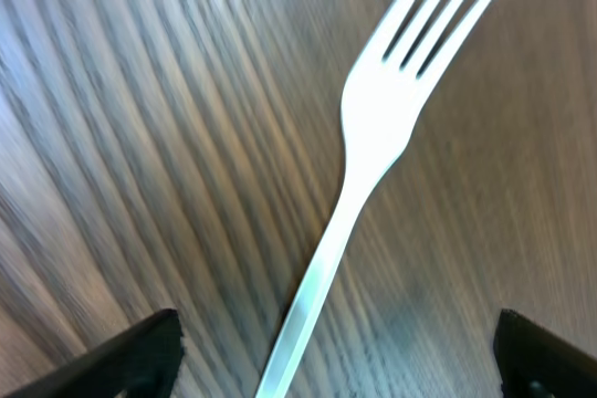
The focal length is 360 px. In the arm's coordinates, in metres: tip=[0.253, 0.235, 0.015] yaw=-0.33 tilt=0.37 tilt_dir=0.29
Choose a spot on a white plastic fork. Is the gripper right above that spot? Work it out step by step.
White plastic fork: pixel (387, 92)
Spot straight below the gripper: (310, 277)
Gap right in the picture ≈ 0.025 m
Gap up in the picture ≈ 0.062 m
Picture right, in the arm's axes = (cos(yaw), sin(yaw)) = (cos(-0.33), sin(-0.33)) = (0.946, -0.324)
Picture up, in the arm's axes = (-sin(yaw), cos(yaw)) = (0.324, 0.946)
Move = gap right × picture right + gap up × picture up = 0.025 × (0.946, -0.324) + 0.062 × (0.324, 0.946) = (0.044, 0.051) m
Goal = tip + move = (0.253, 0.235) + (0.044, 0.051) = (0.297, 0.286) m
Length of the move = √(0.044² + 0.051²) = 0.067 m
Lined up (within 0.02 m)? 0.067 ≥ 0.02, so no
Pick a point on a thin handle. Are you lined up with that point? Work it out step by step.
Thin handle: pixel (303, 314)
Spot straight below the gripper: (310, 277)
Gap right in the picture ≈ -0.003 m
Gap up in the picture ≈ -0.014 m
Picture right, in the arm's axes = (cos(yaw), sin(yaw)) = (cos(-0.33), sin(-0.33)) = (0.946, -0.324)
Picture up, in the arm's axes = (-sin(yaw), cos(yaw)) = (0.324, 0.946)
Move = gap right × picture right + gap up × picture up = -0.003 × (0.946, -0.324) + (-0.014) × (0.324, 0.946) = (-0.007, -0.012) m
Goal = tip + move = (0.253, 0.235) + (-0.007, -0.012) = (0.246, 0.223) m
Length of the move = √((-0.007)² + (-0.012)²) = 0.014 m
Lined up (within 0.02 m)? 0.014 < 0.02, so yes
